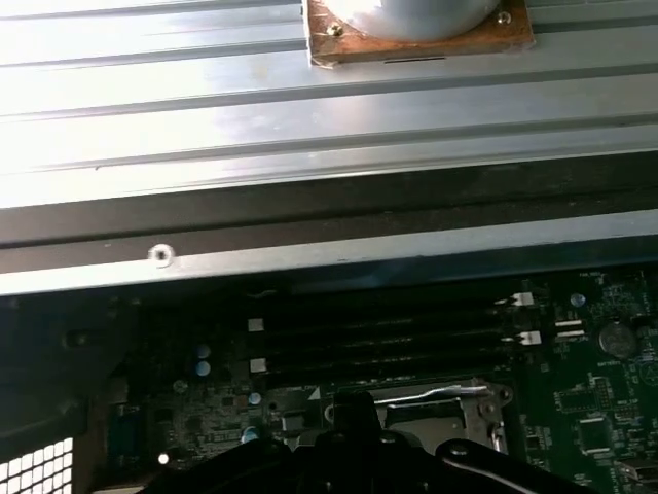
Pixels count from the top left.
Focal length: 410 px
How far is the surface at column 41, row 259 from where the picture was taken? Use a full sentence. In this image, the depth of the surface at column 41, row 259 is roughly 8.4 centimetres.
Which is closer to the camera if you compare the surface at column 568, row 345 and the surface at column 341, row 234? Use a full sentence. Checking the surface at column 568, row 345 against the surface at column 341, row 234, the one with less depth is the surface at column 341, row 234.
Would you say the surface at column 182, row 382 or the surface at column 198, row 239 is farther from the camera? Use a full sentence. Between the surface at column 182, row 382 and the surface at column 198, row 239, the object deeper in the scene is the surface at column 182, row 382.
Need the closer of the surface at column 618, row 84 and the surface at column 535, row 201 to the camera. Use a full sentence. Depth-wise, of the surface at column 618, row 84 and the surface at column 535, row 201, the nearer is the surface at column 535, row 201.
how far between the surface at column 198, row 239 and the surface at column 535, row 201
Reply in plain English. Straight-line distance, the surface at column 198, row 239 to the surface at column 535, row 201: 7.2 centimetres.
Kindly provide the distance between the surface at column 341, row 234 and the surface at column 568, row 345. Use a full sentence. distance from the surface at column 341, row 234 to the surface at column 568, row 345 is roughly 20.2 centimetres
